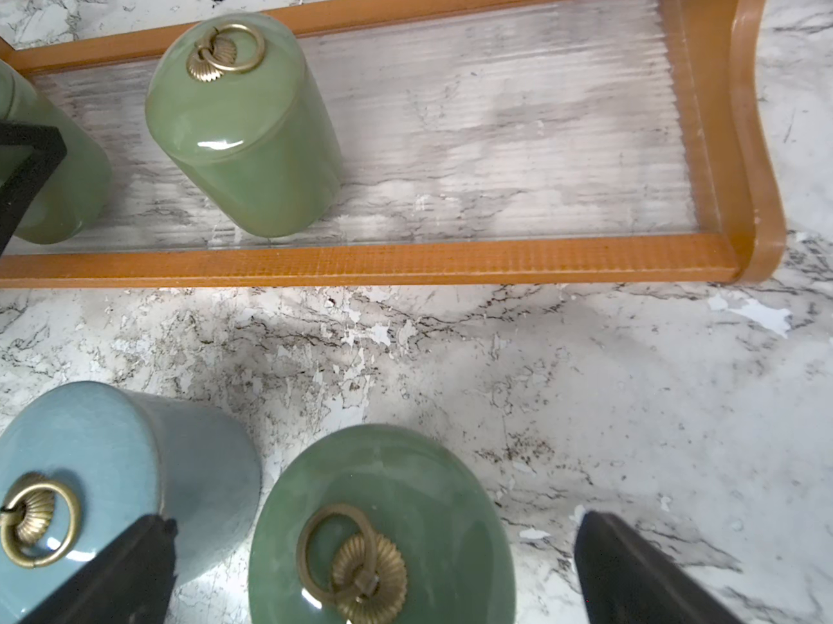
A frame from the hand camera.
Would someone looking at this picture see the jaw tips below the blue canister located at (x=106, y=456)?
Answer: Yes.
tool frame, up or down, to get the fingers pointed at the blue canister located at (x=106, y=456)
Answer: Go down.
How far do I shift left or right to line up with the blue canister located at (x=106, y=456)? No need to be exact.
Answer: Estimate: 9 cm to the left.
